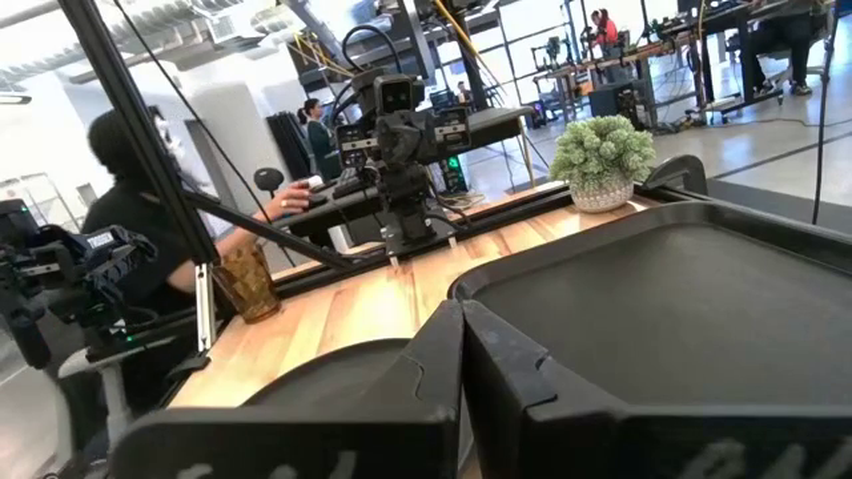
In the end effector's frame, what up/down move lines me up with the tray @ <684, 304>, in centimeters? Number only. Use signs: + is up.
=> -14.1
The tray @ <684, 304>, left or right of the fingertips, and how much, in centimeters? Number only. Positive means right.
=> 23.5
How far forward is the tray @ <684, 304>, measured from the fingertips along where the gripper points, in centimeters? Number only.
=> 26.2
